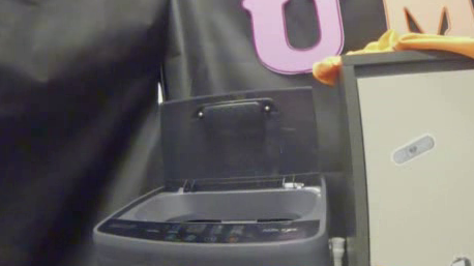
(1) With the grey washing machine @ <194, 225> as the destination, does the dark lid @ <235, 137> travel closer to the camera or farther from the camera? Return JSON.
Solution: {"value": "closer"}
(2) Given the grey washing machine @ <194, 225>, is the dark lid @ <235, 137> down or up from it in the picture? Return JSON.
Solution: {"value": "up"}
